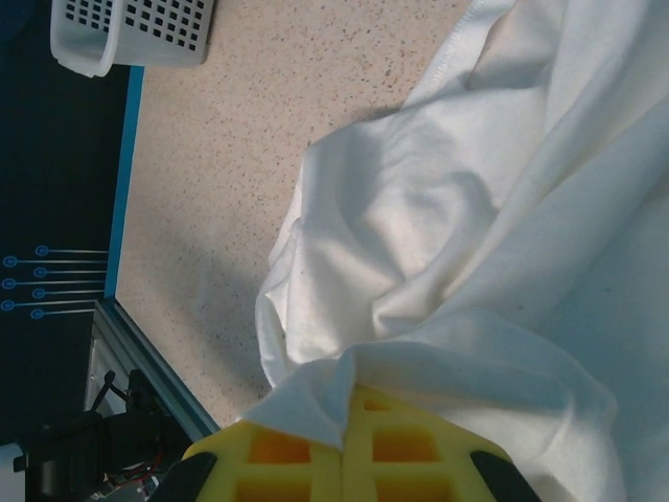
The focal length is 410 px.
[INFO] the t-shirt at <469, 208> z-depth: 18.8 cm
[INFO] the surface at <40, 393> z-depth: 70.6 cm
[INFO] the surface at <641, 291> z-depth: 15.8 cm
[INFO] the surface at <230, 89> z-depth: 41.2 cm
[INFO] the surface at <64, 429> z-depth: 41.5 cm
